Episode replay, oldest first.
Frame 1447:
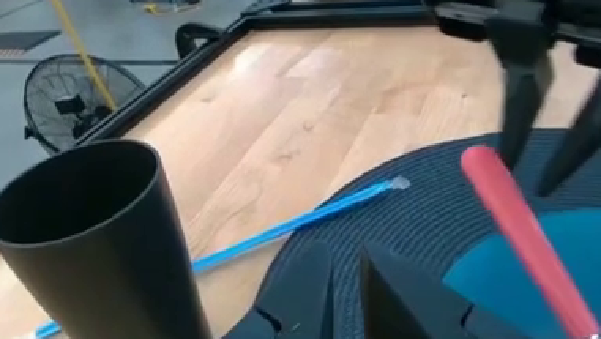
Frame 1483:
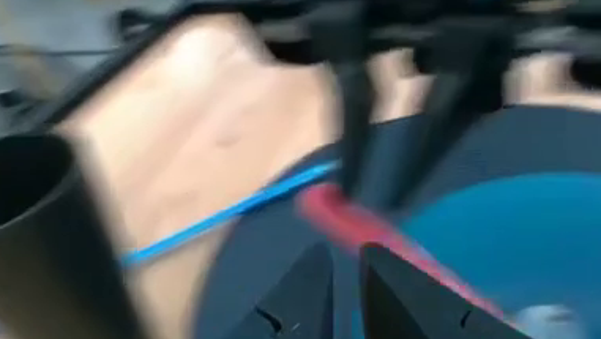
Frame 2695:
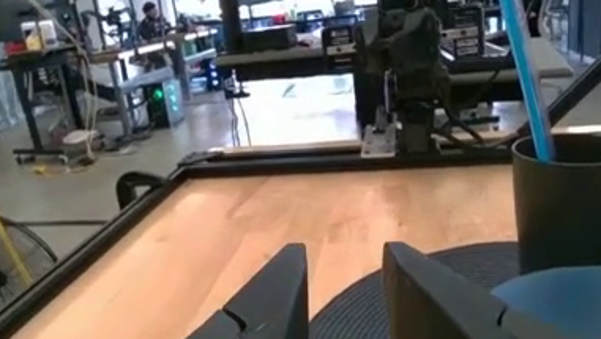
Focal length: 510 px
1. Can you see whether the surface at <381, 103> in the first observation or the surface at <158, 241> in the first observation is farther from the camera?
The surface at <381, 103> in the first observation.
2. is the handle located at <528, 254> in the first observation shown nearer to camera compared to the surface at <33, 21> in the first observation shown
Yep.
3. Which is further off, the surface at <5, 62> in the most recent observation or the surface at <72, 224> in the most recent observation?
The surface at <5, 62> in the most recent observation.
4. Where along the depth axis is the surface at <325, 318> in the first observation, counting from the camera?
7.4 centimetres.
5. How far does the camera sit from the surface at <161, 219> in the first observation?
21.7 centimetres.
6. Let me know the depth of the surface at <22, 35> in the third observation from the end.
435.5 centimetres.
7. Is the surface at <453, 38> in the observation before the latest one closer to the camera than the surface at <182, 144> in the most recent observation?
Yep.
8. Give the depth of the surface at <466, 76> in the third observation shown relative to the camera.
102.6 centimetres.
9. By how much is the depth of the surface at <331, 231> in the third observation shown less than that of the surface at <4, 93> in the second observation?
107.9 centimetres.
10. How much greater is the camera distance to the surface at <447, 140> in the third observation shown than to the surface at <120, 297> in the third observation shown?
28.2 centimetres.
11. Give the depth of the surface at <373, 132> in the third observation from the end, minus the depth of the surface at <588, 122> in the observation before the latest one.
8.0 centimetres.
